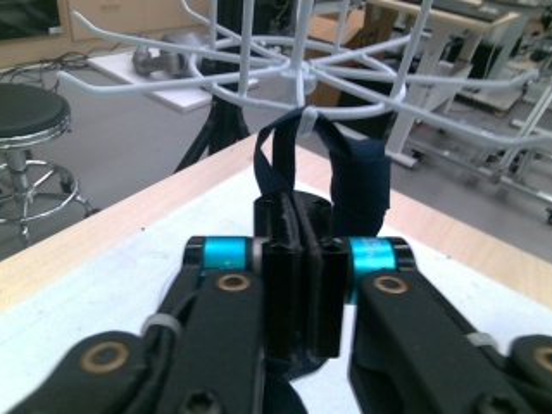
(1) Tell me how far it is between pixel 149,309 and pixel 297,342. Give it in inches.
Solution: Around 9.2 inches
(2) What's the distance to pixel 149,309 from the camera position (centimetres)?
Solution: Around 29.1 centimetres
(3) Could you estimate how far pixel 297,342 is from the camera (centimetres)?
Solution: Around 8.7 centimetres
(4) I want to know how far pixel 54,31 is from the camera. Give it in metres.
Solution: Around 2.173 metres
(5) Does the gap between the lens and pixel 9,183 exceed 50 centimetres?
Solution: Yes
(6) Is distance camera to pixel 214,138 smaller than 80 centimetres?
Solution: No
